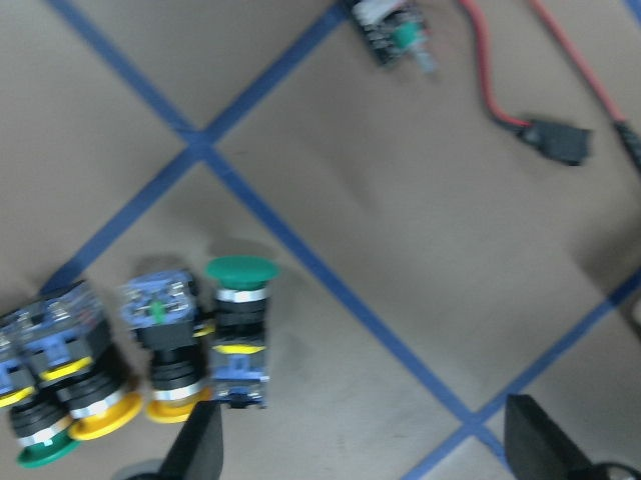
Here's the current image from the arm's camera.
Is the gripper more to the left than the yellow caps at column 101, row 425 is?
No
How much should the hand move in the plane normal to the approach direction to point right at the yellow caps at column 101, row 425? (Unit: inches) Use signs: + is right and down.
[-5, 2]
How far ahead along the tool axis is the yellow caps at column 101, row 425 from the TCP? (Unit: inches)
3
